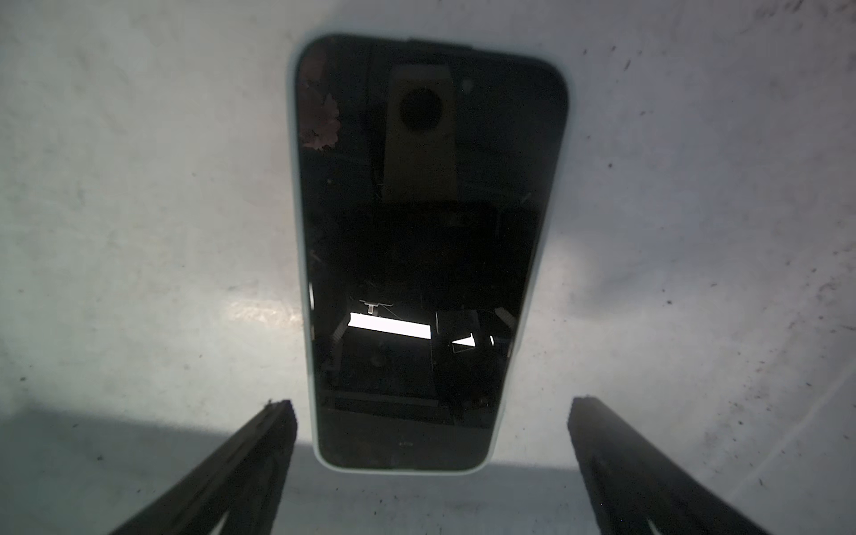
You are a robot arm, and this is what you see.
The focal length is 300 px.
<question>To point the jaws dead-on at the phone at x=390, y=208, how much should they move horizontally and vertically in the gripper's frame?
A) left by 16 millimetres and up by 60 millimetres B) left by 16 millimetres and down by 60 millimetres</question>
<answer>A)</answer>
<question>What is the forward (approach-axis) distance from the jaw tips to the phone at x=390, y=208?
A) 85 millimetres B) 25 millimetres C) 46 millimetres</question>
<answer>B)</answer>
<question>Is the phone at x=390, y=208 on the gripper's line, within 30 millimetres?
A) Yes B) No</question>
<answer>B)</answer>
